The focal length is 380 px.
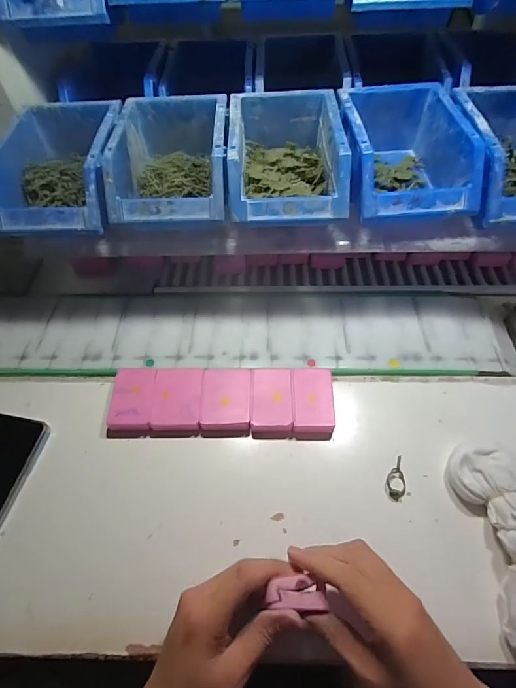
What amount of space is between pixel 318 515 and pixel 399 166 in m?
0.416

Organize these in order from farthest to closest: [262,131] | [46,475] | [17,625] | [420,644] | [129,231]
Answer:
[262,131]
[129,231]
[46,475]
[17,625]
[420,644]

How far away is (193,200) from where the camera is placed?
392 millimetres

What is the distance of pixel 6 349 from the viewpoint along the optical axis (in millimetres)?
466

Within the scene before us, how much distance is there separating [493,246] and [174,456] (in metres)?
0.407

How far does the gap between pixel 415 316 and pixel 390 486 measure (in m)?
0.218

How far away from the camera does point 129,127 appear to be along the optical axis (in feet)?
1.434

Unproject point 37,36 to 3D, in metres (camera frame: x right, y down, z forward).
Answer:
(-0.256, -0.357, 0.443)

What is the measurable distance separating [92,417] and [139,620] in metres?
0.201

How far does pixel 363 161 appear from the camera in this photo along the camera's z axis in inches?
15.12

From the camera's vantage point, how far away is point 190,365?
17.49 inches

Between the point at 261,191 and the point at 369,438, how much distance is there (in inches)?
11.60

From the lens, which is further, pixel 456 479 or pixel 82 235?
pixel 82 235

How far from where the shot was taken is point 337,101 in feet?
1.460

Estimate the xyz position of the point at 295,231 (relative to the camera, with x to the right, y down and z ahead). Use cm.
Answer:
(4.2, -12.5, 42.4)

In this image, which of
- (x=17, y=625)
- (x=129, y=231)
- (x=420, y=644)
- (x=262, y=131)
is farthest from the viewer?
(x=262, y=131)

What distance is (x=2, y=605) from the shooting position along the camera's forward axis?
0.327 metres

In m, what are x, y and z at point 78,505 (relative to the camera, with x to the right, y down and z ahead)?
(-0.177, 0.159, 0.372)

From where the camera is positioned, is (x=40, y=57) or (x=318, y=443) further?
(x=40, y=57)

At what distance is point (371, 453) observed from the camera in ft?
1.291

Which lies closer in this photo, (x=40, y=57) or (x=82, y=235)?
(x=82, y=235)

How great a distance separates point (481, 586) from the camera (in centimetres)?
32.7

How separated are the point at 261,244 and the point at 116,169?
0.545 feet
